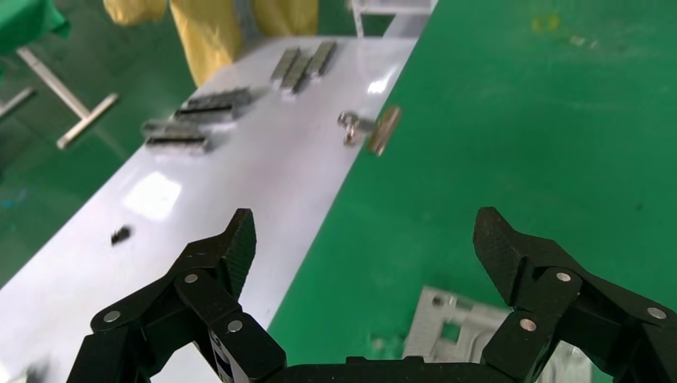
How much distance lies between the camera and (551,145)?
1.065 ft

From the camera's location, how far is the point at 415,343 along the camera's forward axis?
0.798ft

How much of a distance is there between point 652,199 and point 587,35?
23.2cm

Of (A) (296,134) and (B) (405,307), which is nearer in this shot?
(B) (405,307)

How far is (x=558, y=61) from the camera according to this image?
1.272 feet

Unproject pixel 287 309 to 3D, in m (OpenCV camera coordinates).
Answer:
(-0.043, 0.093, 0.283)

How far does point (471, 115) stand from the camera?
0.367 metres

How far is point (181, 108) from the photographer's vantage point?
629mm

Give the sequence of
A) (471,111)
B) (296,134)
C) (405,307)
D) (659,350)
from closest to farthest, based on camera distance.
(659,350)
(405,307)
(471,111)
(296,134)

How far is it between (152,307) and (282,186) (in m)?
0.388

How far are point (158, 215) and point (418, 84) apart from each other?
40.4cm

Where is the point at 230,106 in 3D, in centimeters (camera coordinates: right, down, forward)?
(-18.8, -15.4, 59.7)

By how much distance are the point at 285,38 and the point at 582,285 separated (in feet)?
2.481

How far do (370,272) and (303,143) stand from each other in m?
0.289

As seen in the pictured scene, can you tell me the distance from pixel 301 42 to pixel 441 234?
0.573 metres

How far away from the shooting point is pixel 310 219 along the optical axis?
0.441 metres

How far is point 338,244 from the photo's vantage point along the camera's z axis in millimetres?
308

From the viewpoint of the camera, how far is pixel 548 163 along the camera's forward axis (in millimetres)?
314

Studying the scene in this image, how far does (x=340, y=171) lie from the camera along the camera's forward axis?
47.8 centimetres

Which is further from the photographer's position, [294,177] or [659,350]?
[294,177]

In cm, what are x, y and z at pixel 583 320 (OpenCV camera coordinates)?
(7.0, 3.6, 9.9)

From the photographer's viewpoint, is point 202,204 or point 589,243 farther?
point 202,204

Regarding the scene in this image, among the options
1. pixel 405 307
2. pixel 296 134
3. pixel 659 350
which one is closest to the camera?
pixel 659 350
